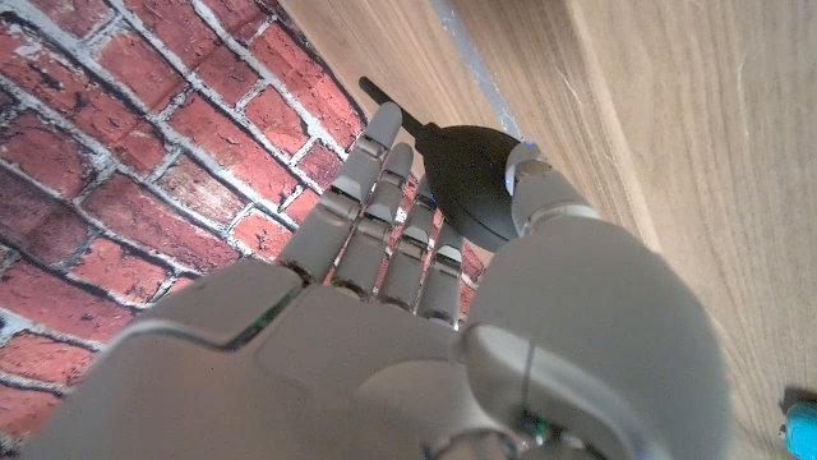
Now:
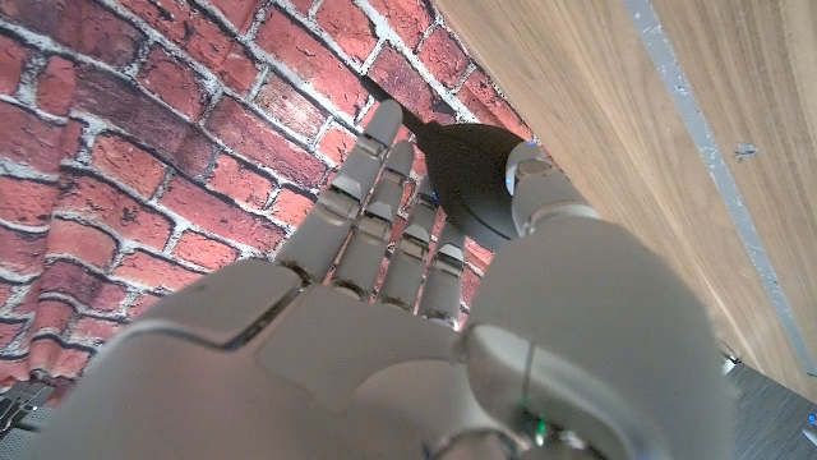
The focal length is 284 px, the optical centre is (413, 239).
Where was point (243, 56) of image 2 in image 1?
[150, 136]
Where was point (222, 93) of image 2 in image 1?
[114, 171]
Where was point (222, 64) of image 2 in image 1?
[121, 140]
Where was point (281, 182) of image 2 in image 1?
[179, 270]
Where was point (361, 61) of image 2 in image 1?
[290, 155]
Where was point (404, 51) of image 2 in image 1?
[335, 150]
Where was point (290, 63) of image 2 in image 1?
[208, 148]
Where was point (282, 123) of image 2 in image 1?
[190, 207]
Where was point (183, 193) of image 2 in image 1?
[27, 284]
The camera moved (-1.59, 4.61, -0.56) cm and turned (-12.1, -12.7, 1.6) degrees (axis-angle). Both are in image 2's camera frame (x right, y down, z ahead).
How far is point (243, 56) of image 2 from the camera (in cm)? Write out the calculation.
Same point in image 1: (150, 136)
Lens distortion: small, but non-square pixels can throw off triangulation
Estimated depth ≈ 41.2 cm
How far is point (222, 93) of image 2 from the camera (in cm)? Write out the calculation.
Same point in image 1: (114, 171)
Lens distortion: small, but non-square pixels can throw off triangulation
Estimated depth ≈ 42.0 cm
